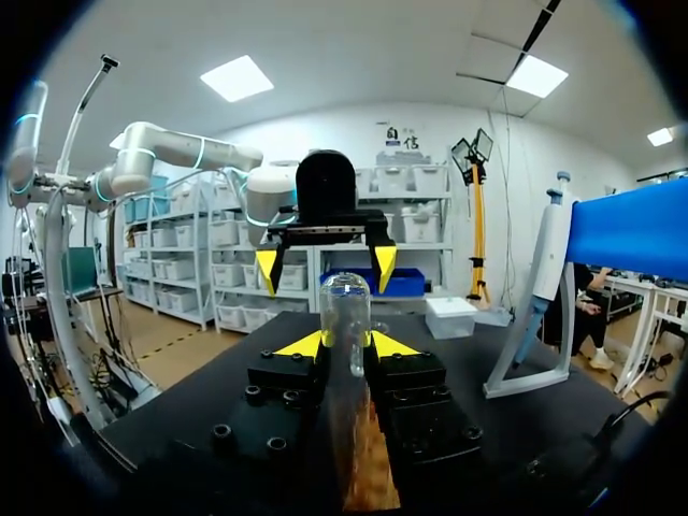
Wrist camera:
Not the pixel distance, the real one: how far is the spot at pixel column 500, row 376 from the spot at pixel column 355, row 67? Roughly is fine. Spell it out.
two hundred forty-one centimetres
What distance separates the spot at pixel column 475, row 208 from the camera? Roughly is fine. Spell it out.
one hundred sixty centimetres
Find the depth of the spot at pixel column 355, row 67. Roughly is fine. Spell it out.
one hundred sixty-five centimetres
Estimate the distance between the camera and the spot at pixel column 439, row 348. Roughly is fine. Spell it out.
forty-two centimetres
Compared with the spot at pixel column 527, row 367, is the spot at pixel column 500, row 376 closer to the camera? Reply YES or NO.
YES
